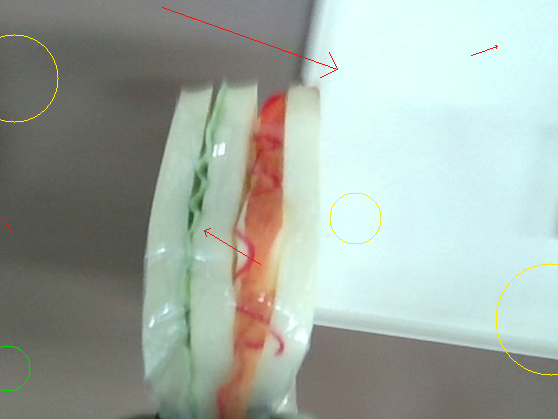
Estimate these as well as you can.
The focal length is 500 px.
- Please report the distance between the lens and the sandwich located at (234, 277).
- Its depth is about 128 millimetres.
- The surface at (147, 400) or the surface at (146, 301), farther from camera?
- The surface at (147, 400) is the more distant one.
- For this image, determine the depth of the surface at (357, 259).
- 347 millimetres, roughly.
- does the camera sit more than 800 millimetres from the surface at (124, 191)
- no
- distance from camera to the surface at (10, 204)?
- I'd estimate 334 millimetres.
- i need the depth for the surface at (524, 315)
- Around 367 millimetres.
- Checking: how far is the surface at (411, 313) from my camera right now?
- Close to 365 millimetres.
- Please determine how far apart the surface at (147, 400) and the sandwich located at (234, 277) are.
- Around 321 millimetres.
